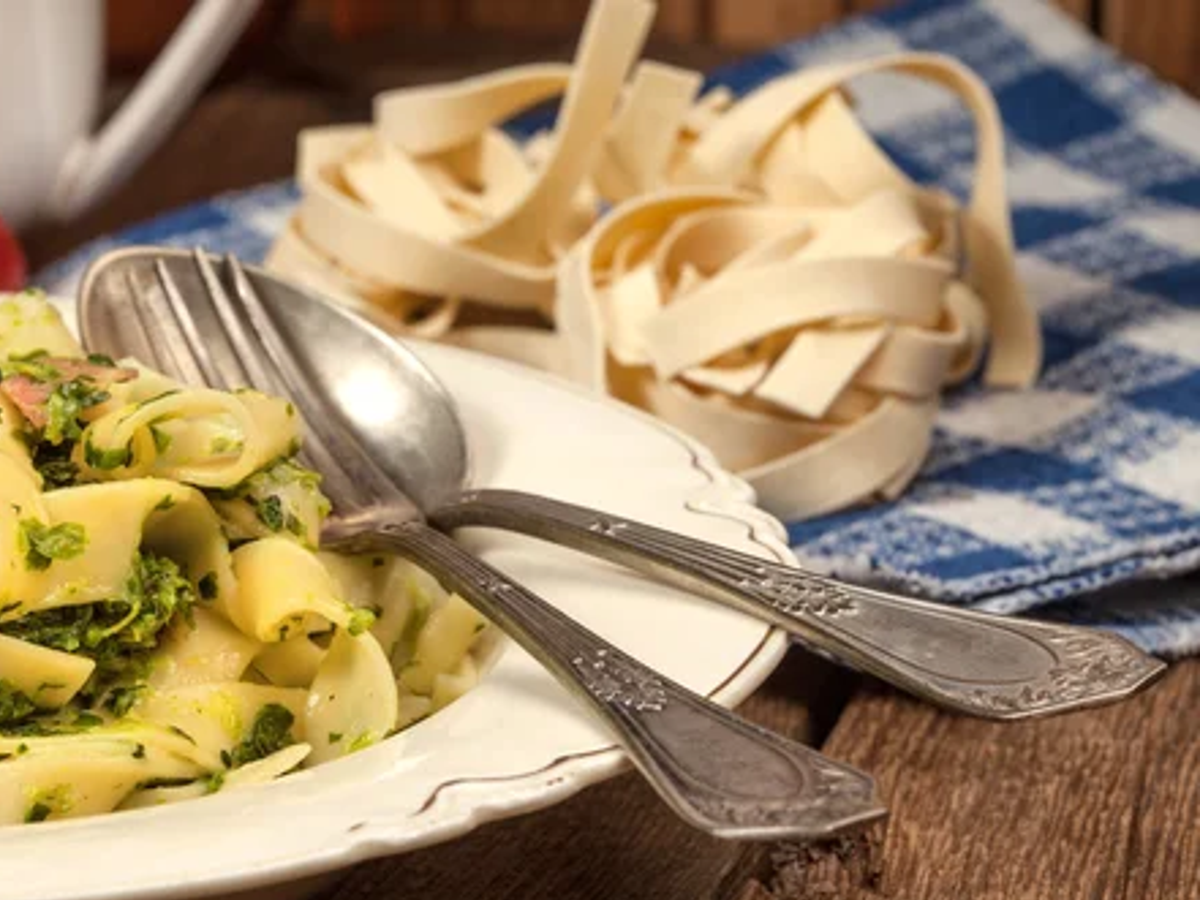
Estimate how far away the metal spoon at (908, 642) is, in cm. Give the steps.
Opposite edges: (77, 288), (1068, 711)
Actual span parallel to the image plane ≈ 11.7 cm
Apparent span = √((1068 - 77)² + (711 - 288)²) = 1078 px
Focal length ≈ 3850 px
Distance from the camera = focal length × actual span / apparent span = 3850 × 11.7 / 1078 = 41.8 cm
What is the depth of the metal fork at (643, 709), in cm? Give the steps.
Opposite edges: (108, 257), (839, 836)
Actual span parallel to the image plane ≈ 10.0 cm
Apparent span = √((839 - 108)² + (836 - 257)²) = 933 px
Distance from the camera = focal length × actual span / apparent span = 3850 × 10.0 / 933 = 41.3 cm
